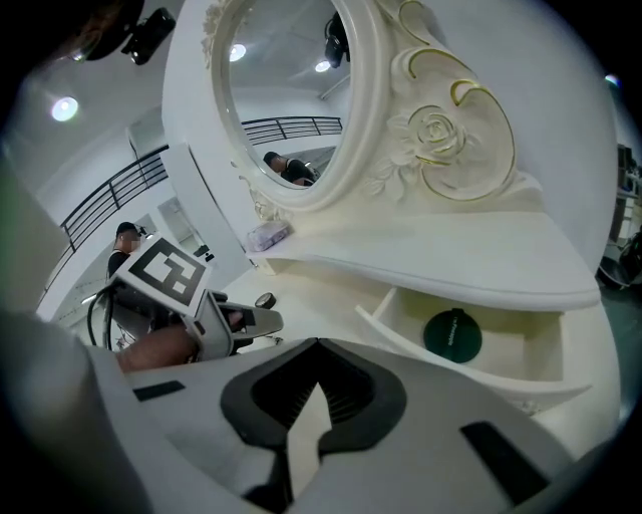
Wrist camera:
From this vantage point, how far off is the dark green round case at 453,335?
10 centimeters
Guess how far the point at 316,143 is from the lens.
404 centimeters
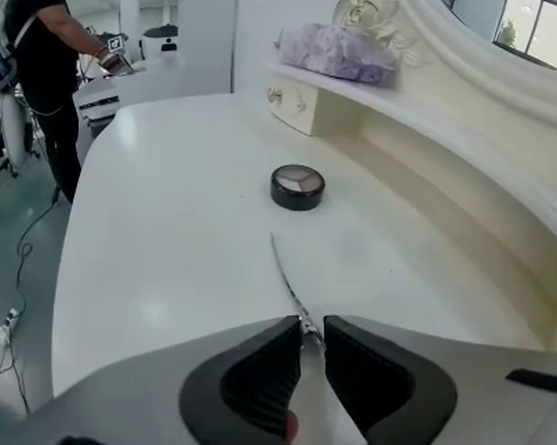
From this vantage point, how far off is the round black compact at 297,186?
17 centimeters
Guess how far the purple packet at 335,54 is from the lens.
19 centimeters
